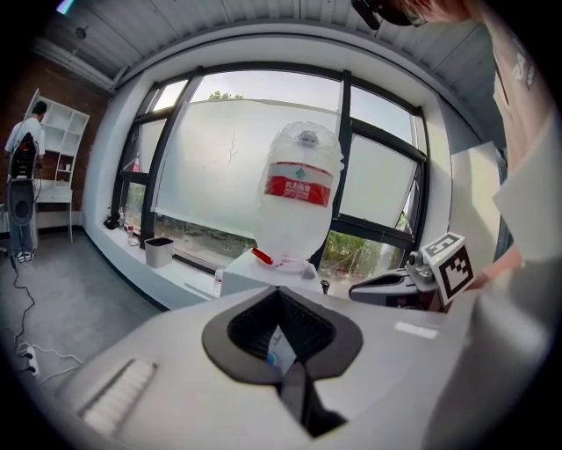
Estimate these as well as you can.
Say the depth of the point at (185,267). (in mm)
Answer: The distance from the camera to the point at (185,267) is 982 mm.
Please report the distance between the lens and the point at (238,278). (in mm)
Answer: From where the picture was taken, the point at (238,278) is about 343 mm away.
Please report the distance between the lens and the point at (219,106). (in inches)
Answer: The range from the camera to the point at (219,106) is 38.7 in.
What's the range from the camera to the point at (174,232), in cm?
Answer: The estimated depth of the point at (174,232) from the camera is 115.8 cm.
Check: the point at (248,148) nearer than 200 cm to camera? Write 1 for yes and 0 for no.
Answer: 1
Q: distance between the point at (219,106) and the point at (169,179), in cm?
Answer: From the point at (219,106) to the point at (169,179) it is 88.5 cm.
